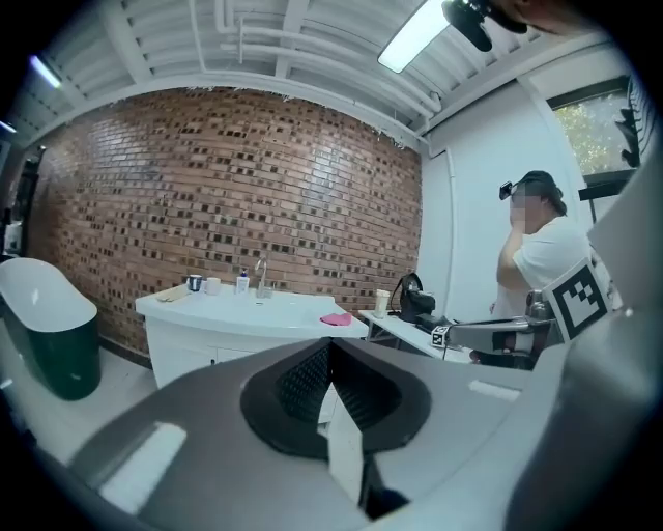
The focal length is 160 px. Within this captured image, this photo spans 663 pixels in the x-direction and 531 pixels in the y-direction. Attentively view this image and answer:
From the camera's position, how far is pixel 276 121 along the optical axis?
94.3cm

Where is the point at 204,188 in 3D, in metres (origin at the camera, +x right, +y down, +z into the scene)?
(-0.849, -0.511, 0.821)

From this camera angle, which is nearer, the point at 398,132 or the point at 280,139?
the point at 280,139

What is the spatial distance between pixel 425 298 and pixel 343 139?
142.5 cm

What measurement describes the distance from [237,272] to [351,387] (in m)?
1.063

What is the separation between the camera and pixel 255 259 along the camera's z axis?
0.975 meters

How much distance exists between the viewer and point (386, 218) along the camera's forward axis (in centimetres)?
132.7

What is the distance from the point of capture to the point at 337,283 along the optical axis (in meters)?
1.188

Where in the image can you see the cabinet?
(196, 337)

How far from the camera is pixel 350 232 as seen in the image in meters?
1.205

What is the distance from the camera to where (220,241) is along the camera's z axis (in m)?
0.888

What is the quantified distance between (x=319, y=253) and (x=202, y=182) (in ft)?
3.198

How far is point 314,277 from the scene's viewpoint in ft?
3.682

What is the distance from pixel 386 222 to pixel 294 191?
0.821 meters

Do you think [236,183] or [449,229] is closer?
[236,183]

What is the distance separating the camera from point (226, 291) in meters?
0.869

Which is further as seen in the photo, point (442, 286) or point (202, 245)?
point (442, 286)

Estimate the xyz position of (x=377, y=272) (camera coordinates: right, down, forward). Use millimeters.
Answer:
(399, 69, 1315)
